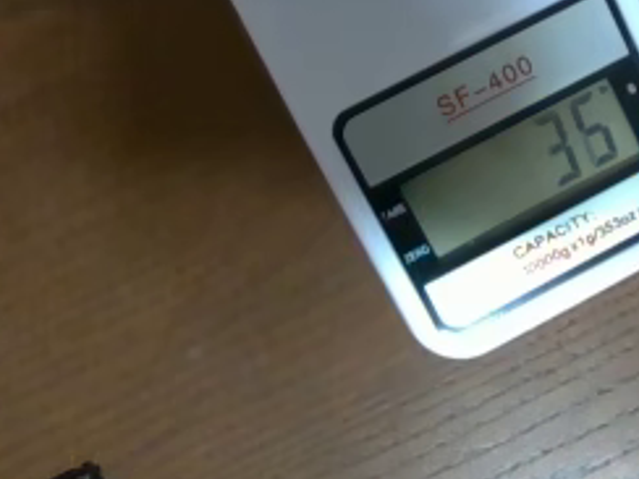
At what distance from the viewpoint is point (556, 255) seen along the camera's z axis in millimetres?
187

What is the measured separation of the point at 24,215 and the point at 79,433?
0.172 feet

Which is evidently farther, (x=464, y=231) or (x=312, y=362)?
(x=312, y=362)

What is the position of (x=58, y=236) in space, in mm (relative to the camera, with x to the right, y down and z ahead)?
(-59, -1, 217)

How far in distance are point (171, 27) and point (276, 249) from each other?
58mm

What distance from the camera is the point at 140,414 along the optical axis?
21.5 centimetres

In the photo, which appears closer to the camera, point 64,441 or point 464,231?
point 464,231

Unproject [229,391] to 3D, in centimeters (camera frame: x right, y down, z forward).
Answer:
(-2.0, 3.6, 21.2)

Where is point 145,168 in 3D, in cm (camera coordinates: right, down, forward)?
(-3.9, -1.7, 21.4)

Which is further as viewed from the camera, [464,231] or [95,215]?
[95,215]

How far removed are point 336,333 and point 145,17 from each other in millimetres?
87

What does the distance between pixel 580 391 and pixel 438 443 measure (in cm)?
3.7

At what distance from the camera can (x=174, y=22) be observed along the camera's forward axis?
0.696 ft

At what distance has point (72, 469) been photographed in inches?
8.58

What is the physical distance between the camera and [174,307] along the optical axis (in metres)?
0.21

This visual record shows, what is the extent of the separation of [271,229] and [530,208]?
6.3 cm

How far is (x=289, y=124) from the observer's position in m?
0.21

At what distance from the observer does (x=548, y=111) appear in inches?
7.18

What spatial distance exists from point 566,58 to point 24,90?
0.13m

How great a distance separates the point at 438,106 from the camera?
0.605ft

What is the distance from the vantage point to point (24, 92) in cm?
21.7
